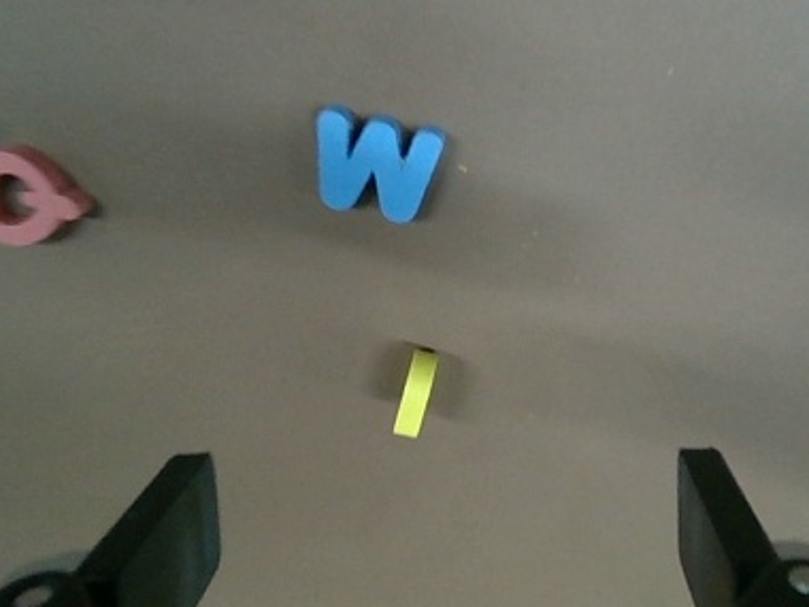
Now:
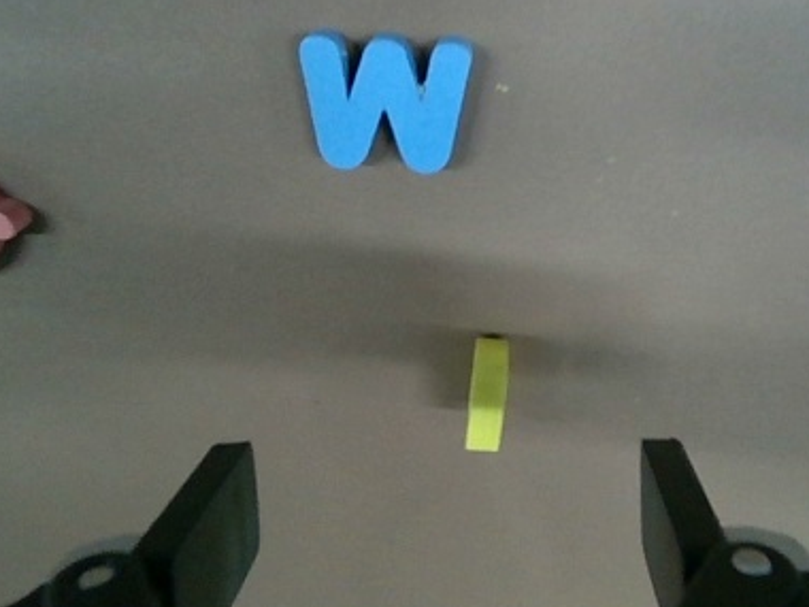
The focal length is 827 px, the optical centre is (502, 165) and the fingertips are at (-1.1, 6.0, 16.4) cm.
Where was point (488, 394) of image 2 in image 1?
[417, 393]
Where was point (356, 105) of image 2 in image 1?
[353, 164]
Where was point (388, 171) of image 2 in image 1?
[368, 215]
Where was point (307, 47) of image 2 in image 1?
[324, 118]
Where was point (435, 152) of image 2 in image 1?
[405, 208]
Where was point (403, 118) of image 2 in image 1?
[386, 179]
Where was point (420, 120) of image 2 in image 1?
[398, 183]
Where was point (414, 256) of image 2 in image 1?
[376, 280]
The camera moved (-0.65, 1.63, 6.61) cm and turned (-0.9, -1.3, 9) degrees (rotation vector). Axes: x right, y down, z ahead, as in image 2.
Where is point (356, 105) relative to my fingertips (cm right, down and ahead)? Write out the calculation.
Match in image 1: (353, 164)
Lens distortion: small
With the camera's turn undone = (353, 164) rotated by (0.9, 1.3, -9) degrees = (373, 173)
Shift in y = 173 - 105 = 68 px
Pixels from centre = 173 - 165 = 8 px
Depth = (focal length · move down - pixels from centre · move ahead) / shift = (827 · 1.63 - 8 · 6.61) / 68 = (1348.01 - 52.88) / 68 = 1295.13 / 68 = 19.0 cm
Right of the camera = (x - centre x) · depth / focal length = (356 - 502) · 19.0 / 827 = -3.4 cm
Down from the camera = (y - centre y) · depth / focal length = (105 - 165) · 19.0 / 827 = -1.4 cm
Offset = (right, down, depth) - fingertips = (-3.4, -1.4, 19.0) - (-1.1, 6.0, 16.4) = (-2.3, -7.4, 2.6) cm
Between the fingers? no
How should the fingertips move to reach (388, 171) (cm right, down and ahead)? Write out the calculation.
Match in image 1: (368, 215)
Lens distortion: small
With the camera's turn undone = (368, 215) rotated by (0.9, 1.3, -9) degrees = (396, 221)
Shift in y = 221 - 171 = 50 px
Pixels from centre = 221 - 165 = 56 px
Depth = (focal length · move down - pixels from centre · move ahead) / shift = (827 · 1.63 - 56 · 6.61) / 50 = (1348.01 - 370.16) / 50 = 977.85 / 50 = 19.6 cm
Right of the camera = (x - centre x) · depth / focal length = (388 - 502) · 19.6 / 827 = -2.7 cm
Down from the camera = (y - centre y) · depth / focal length = (171 - 165) · 19.6 / 827 = 0.1 cm
Offset = (right, down, depth) - fingertips = (-2.7, 0.1, 19.6) - (-1.1, 6.0, 16.4) = (-1.6, -5.9, 3.2) cm
Between the fingers? no
